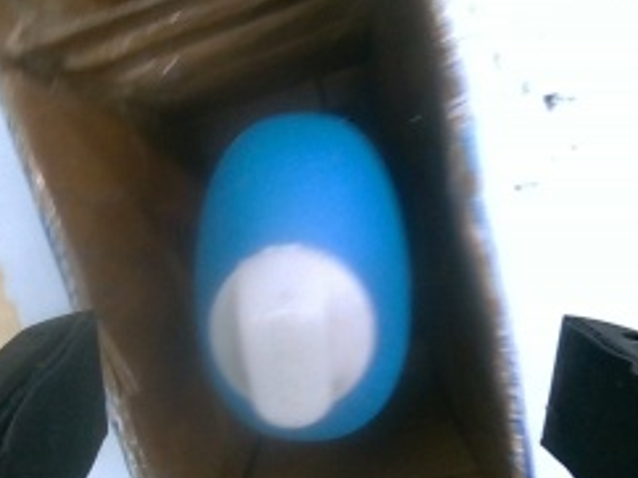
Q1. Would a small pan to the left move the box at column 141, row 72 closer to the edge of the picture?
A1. no

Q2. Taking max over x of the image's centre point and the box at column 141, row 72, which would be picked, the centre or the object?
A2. the centre

